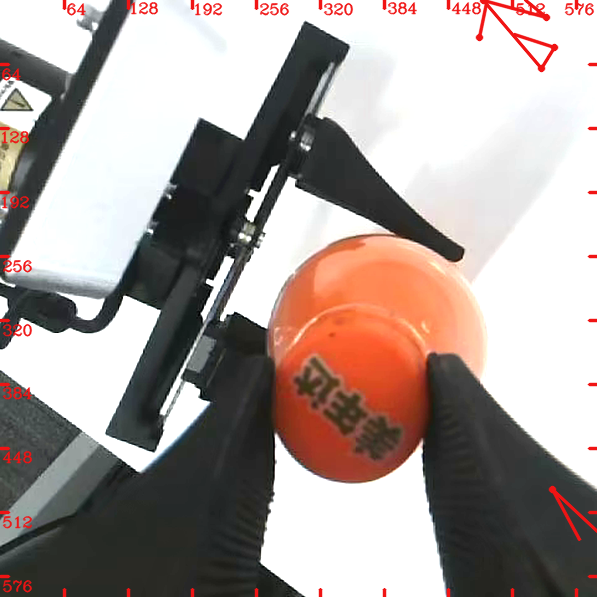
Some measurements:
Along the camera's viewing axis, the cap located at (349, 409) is 11 cm out.
